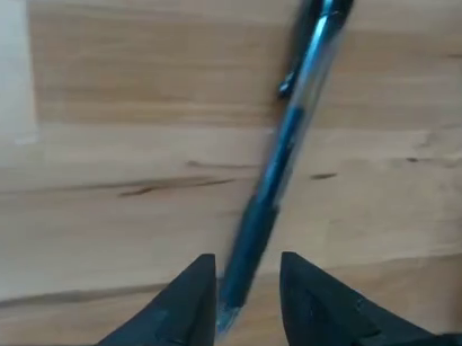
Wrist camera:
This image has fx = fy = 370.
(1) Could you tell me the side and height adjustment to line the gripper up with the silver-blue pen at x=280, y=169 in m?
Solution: right: 0.014, up: 0.021
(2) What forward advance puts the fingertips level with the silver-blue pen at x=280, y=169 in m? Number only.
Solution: 0.032
